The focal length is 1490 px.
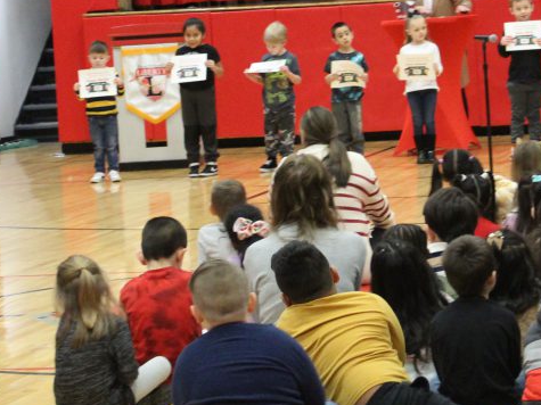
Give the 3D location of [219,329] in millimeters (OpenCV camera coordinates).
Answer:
(-158, 394, 4645)

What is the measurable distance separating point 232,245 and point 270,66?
714 cm

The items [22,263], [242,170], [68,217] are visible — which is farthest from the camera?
[242,170]

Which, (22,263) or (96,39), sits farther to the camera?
(96,39)

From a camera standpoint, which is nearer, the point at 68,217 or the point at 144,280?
the point at 144,280

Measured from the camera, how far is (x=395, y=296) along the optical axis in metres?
5.38

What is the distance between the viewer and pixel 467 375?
16.1ft

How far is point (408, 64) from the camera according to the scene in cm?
1291

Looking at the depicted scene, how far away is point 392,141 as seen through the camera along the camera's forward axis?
15.5m

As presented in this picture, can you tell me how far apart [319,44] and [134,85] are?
2.41m

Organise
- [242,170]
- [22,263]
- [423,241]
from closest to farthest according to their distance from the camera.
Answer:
[423,241], [22,263], [242,170]

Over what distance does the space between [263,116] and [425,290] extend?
10171 mm

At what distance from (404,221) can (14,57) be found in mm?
9443

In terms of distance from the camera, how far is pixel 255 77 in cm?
1368

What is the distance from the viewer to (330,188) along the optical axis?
19.4 ft

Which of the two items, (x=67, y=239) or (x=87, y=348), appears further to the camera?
(x=67, y=239)

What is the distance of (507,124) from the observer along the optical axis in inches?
596

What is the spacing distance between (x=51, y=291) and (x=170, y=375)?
274cm

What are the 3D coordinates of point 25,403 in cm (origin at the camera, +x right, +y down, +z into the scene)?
(-99, 82, 615)

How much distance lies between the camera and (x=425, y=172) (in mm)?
12496

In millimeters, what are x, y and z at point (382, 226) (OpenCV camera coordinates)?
(538, 118, 7153)

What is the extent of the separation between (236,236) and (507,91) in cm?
906

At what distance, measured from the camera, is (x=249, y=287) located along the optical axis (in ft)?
17.2
